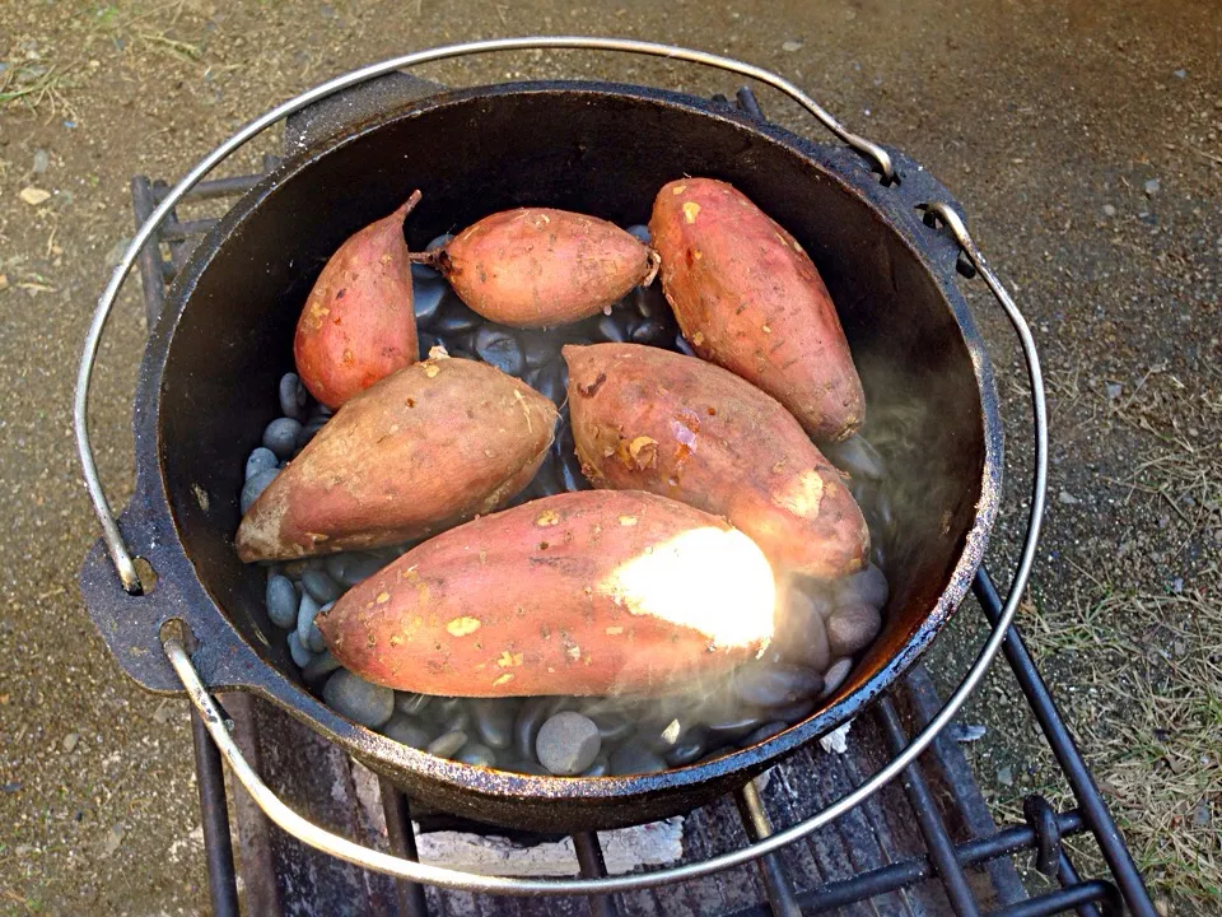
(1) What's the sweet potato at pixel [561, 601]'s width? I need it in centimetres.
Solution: 6.6 cm
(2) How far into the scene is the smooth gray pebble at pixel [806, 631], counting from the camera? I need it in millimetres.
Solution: 504 mm
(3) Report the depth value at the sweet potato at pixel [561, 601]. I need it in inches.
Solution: 18.2 in
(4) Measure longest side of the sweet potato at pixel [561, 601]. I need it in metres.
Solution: 0.152 m
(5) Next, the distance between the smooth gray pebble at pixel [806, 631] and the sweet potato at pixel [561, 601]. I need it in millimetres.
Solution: 98 mm
